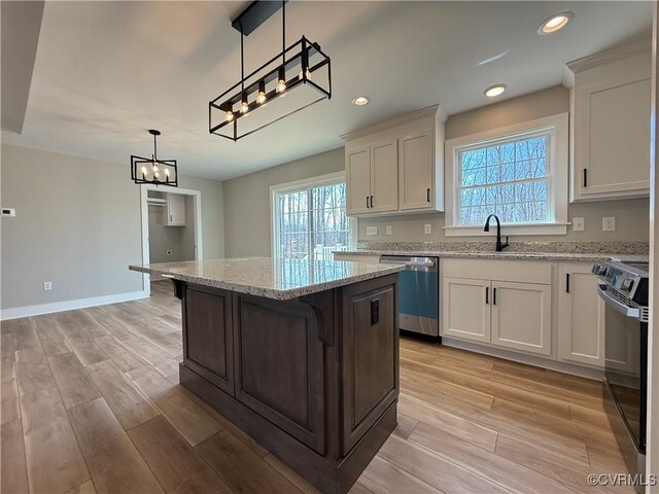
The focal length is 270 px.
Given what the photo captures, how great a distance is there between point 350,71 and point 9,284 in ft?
17.0

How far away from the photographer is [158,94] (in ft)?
8.30

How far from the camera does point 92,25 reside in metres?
1.73

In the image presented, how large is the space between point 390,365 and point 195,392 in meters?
1.40

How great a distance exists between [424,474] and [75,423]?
1976 millimetres

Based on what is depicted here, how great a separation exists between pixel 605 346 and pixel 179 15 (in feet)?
10.8

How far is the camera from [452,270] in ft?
8.50

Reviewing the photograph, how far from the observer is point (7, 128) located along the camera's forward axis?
323cm

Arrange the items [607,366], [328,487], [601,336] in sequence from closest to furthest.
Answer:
[328,487] < [607,366] < [601,336]

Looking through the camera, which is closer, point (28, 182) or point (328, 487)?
point (328, 487)

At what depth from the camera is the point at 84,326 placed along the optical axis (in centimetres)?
339

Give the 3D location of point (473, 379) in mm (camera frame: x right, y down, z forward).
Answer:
(1100, 1014, 2066)

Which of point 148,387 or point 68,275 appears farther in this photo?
point 68,275

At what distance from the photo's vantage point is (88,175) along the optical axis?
4.39m

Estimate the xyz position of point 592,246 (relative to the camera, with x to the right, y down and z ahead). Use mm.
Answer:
(2280, -4, 2338)

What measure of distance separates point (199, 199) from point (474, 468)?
612 cm

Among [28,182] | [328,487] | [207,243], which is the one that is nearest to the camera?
[328,487]

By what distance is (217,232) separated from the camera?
6203 millimetres

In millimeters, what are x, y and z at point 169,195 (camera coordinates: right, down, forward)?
(-4104, -1333, 6914)

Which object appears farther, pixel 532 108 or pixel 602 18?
pixel 532 108

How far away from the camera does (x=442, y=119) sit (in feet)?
9.80

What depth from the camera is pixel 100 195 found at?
14.8 feet

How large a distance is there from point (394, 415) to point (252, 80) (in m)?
2.72
